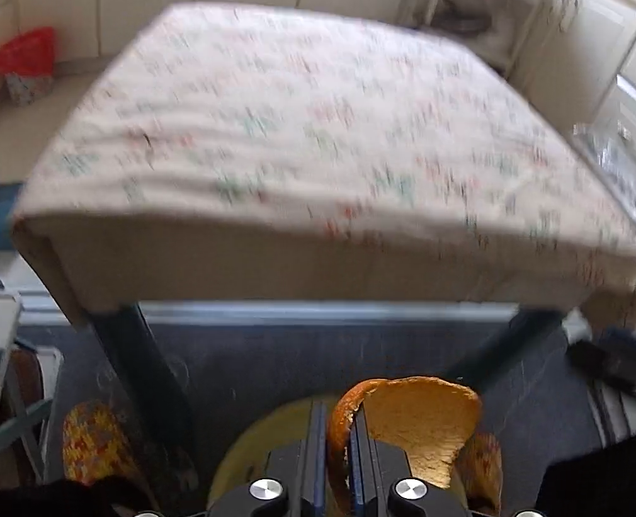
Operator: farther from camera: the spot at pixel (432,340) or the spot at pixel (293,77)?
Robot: The spot at pixel (432,340)
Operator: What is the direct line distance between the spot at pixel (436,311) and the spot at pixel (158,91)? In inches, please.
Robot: 25 inches
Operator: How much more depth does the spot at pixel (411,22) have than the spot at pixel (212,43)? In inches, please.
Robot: 30 inches
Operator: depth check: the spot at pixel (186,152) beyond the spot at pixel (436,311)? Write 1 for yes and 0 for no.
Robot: 0
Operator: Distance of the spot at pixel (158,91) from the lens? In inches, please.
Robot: 11 inches
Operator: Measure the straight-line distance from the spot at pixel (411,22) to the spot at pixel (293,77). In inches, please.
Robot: 43 inches
